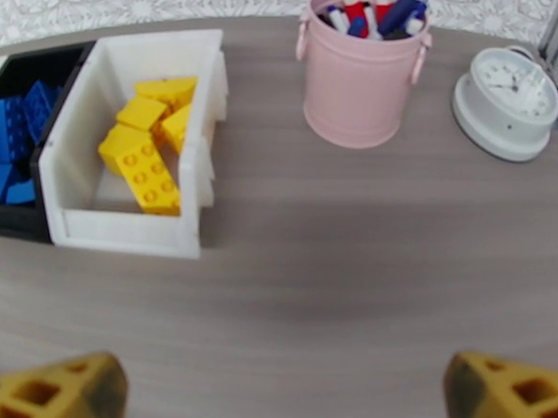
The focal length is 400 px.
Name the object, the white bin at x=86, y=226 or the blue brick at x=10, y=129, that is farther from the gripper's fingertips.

the blue brick

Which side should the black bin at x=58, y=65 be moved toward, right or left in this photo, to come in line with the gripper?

right

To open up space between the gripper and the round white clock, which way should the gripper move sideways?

left

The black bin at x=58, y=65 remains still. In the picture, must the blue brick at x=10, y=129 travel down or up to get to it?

up

